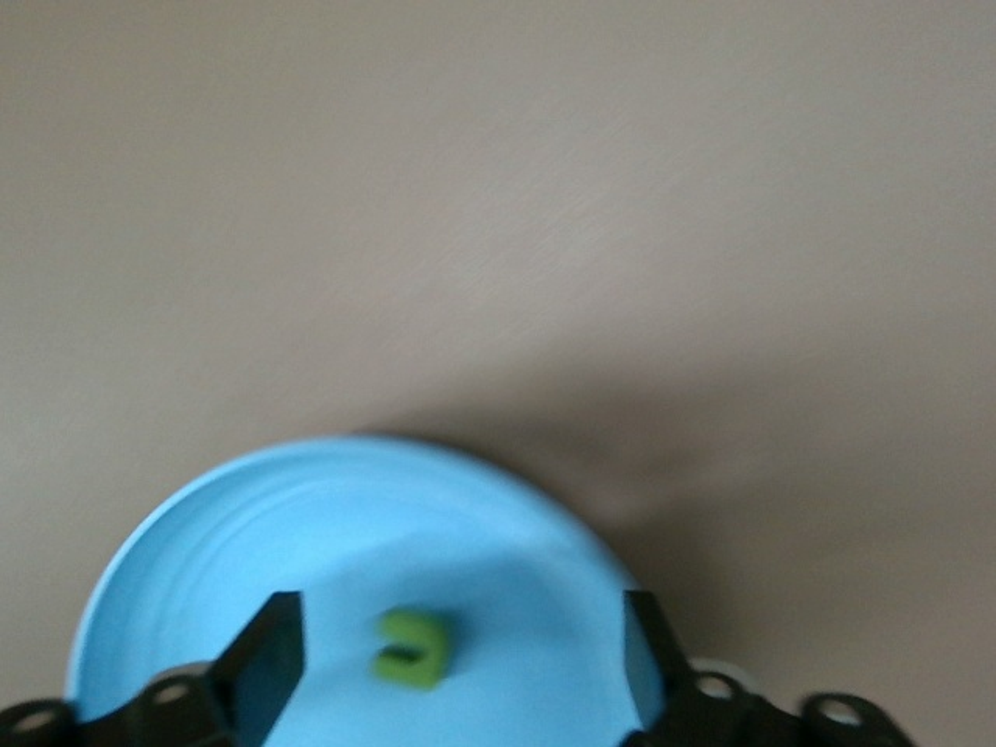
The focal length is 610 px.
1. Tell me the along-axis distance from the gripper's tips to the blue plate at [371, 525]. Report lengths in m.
0.035
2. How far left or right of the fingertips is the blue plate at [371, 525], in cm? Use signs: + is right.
-3.3
